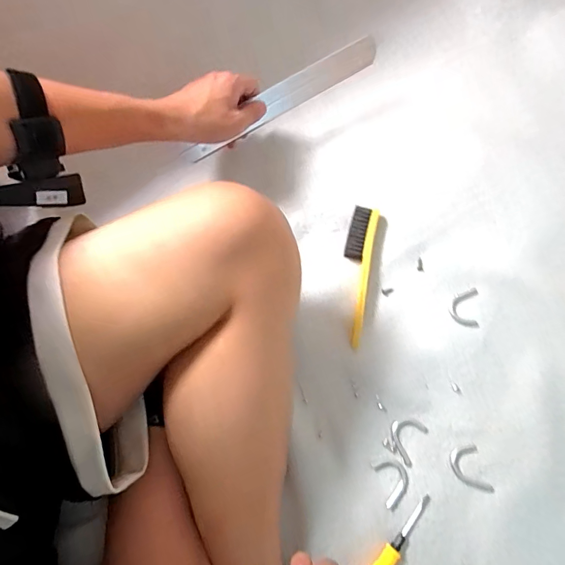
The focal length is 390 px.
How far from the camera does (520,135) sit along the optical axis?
1.695 ft

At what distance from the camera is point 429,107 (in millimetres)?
528

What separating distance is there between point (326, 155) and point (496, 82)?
26.2cm

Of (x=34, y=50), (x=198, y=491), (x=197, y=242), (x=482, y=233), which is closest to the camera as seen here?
(x=197, y=242)

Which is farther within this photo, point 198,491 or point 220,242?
point 198,491

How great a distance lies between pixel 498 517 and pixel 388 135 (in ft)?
1.499

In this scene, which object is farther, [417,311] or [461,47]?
[461,47]

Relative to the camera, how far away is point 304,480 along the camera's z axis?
1.303 ft

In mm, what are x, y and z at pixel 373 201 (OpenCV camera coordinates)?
(116, -103, 495)

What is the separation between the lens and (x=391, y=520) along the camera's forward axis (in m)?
0.390

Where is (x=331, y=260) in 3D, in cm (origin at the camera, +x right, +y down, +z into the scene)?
(6.0, -2.7, 47.1)

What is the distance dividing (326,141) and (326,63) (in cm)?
9.1

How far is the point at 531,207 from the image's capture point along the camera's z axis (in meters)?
0.495

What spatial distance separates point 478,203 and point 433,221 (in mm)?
67

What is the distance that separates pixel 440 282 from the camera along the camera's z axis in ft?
1.537

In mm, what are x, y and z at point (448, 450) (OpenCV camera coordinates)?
(178, 180, 415)

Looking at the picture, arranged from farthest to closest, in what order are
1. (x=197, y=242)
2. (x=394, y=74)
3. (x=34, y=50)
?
(x=394, y=74)
(x=34, y=50)
(x=197, y=242)

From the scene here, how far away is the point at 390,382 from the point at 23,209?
426 mm

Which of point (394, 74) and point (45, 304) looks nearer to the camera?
point (45, 304)

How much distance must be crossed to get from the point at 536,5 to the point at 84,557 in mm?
867

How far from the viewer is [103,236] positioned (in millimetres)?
319

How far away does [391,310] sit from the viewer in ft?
1.498

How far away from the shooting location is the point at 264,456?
34.7 centimetres
